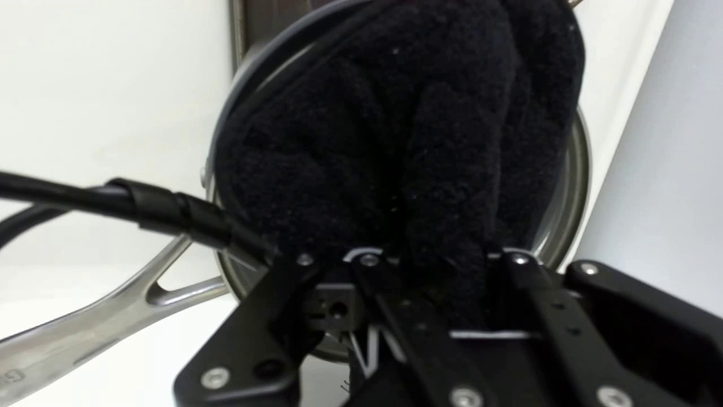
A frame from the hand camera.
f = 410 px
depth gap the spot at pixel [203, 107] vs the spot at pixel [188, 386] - 19 centimetres
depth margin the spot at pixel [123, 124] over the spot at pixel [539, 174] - 12 centimetres
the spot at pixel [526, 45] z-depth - 13 centimetres
